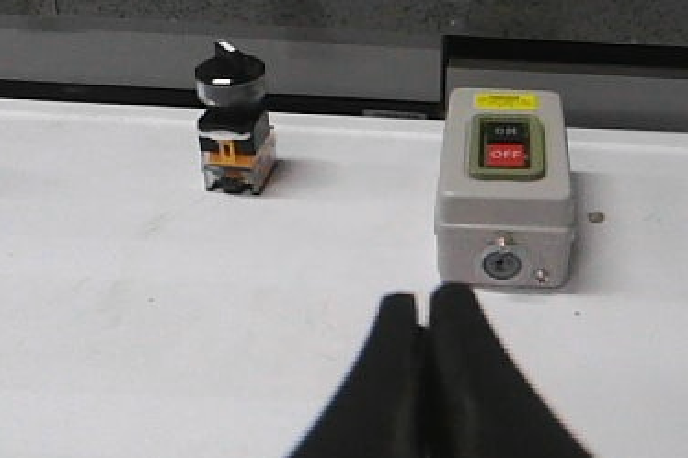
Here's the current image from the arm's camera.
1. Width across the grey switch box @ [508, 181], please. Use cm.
The grey switch box @ [508, 181] measures 6 cm across.
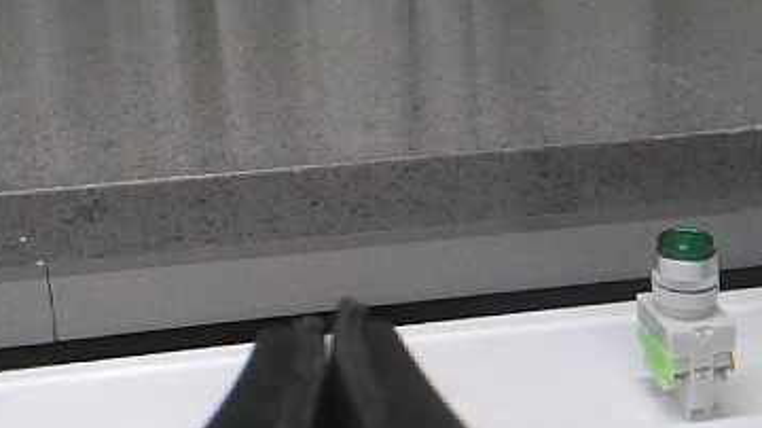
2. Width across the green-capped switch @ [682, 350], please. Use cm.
The green-capped switch @ [682, 350] measures 4 cm across.
